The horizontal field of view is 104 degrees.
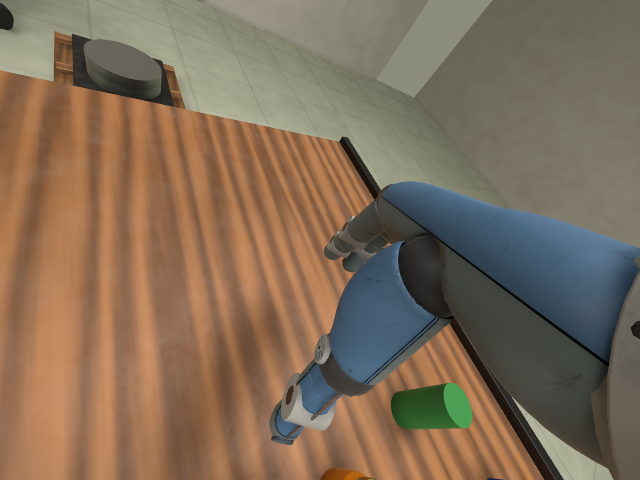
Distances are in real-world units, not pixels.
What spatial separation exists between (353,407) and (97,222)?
514 mm

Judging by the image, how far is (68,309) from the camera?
0.320 metres

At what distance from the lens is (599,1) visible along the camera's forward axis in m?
3.798

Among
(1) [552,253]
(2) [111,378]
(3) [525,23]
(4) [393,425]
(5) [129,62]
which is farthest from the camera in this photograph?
(3) [525,23]

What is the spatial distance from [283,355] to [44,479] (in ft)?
0.902

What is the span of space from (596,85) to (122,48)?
6095 millimetres

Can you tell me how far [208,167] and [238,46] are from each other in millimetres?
3237

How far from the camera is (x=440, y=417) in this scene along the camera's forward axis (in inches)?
15.20

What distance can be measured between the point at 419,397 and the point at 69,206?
2.091 feet

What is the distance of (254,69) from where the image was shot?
9.231 ft

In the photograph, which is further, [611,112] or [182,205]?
[611,112]

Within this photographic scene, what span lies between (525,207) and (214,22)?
572.1 cm

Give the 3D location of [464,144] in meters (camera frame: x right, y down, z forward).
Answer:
(3.116, -2.059, 5.418)

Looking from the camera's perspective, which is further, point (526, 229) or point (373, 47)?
point (373, 47)

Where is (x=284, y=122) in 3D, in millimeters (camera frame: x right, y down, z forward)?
(-354, -1173, 2508)

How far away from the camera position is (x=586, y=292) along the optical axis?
60 mm

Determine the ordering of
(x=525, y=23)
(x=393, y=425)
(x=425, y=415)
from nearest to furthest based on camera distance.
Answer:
(x=425, y=415), (x=393, y=425), (x=525, y=23)

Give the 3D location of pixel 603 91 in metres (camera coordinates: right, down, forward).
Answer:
(4.335, -2.271, 3.843)

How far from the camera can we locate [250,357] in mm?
395

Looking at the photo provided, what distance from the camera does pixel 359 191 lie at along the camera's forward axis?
2.727ft

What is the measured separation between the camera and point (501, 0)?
471.2 centimetres

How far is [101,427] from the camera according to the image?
28.1 centimetres

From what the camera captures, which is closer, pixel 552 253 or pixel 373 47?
pixel 552 253
